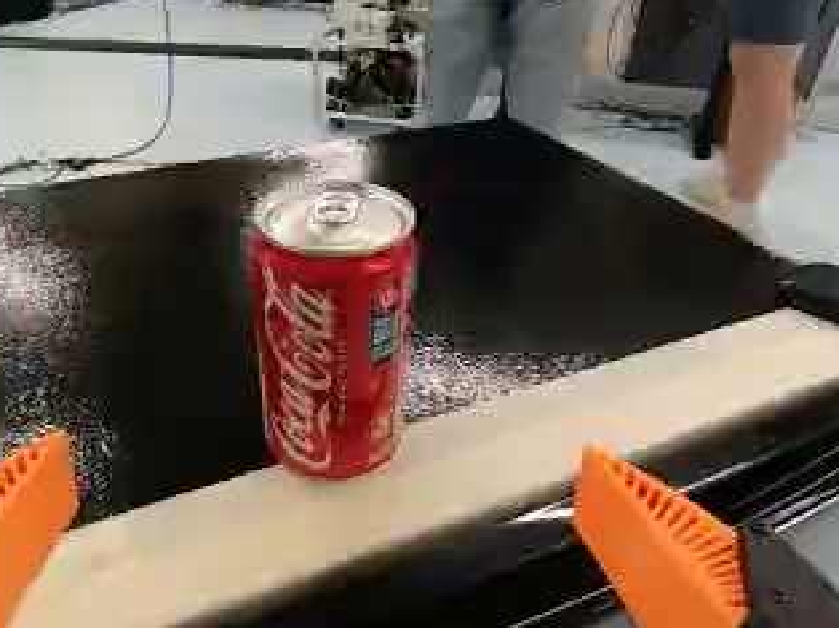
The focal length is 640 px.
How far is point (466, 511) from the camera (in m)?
0.242
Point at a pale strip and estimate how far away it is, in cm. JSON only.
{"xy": [134, 581], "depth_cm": 21.9}
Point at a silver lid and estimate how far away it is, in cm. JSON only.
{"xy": [332, 220], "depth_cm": 20.9}
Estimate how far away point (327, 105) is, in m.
2.913
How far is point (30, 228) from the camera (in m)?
0.444
